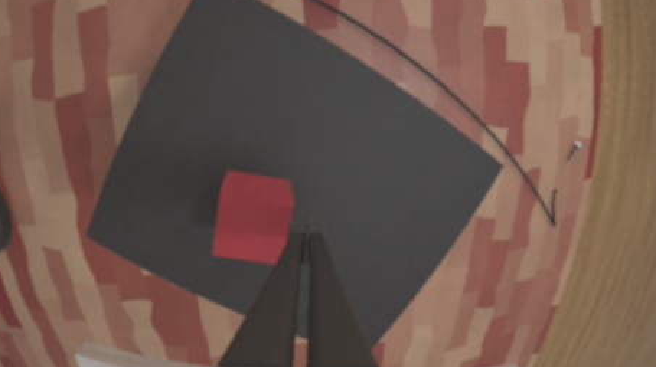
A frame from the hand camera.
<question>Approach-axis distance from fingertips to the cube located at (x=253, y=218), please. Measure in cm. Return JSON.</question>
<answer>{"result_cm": 0.8}</answer>
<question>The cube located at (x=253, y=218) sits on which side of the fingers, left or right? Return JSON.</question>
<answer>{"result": "left"}</answer>
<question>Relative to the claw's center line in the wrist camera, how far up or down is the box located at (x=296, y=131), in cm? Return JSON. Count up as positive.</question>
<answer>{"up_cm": 3.8}</answer>
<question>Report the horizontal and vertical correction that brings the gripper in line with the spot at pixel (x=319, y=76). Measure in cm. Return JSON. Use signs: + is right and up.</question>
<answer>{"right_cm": 0.5, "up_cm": 6.7}</answer>
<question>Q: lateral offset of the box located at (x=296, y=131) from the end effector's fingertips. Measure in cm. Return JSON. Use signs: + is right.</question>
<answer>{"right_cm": -0.7}</answer>
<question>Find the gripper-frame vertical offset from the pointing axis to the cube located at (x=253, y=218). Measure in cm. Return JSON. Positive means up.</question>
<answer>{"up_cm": 0.4}</answer>
